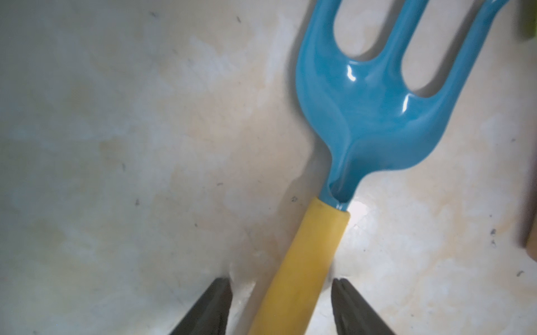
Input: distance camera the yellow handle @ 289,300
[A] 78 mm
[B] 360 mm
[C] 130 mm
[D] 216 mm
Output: A
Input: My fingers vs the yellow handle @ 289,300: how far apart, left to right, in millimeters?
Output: 7 mm right
